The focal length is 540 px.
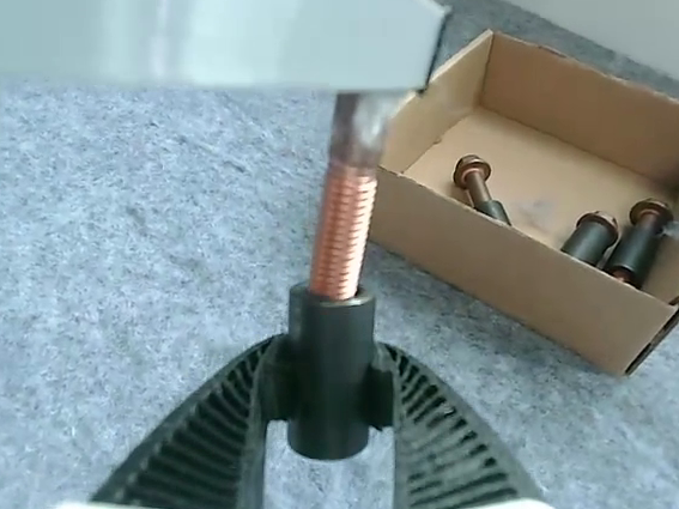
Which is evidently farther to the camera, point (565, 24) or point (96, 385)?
point (565, 24)

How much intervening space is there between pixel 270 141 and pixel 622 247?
20.2 cm

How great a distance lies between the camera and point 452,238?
0.237 metres

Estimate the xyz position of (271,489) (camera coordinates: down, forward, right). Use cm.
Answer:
(8.2, 19.1, -2.4)

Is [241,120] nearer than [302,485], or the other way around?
[302,485]

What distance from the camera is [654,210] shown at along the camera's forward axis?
275 millimetres

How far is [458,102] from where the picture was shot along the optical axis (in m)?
0.323

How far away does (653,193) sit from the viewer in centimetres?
30.8

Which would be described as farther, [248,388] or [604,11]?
[604,11]

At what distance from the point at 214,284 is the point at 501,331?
0.431 ft

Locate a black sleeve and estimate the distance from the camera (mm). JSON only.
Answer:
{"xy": [328, 369], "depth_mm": 110}

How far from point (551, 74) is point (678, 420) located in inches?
7.83

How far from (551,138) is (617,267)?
11.5 cm

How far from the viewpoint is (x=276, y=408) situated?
11.1cm

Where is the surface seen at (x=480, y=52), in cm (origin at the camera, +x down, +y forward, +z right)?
(-12.0, 31.7, 8.4)

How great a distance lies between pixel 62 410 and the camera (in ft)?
0.676

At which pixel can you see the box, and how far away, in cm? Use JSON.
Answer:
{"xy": [505, 277], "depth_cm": 23.1}

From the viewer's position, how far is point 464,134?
336mm

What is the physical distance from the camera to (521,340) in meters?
0.238
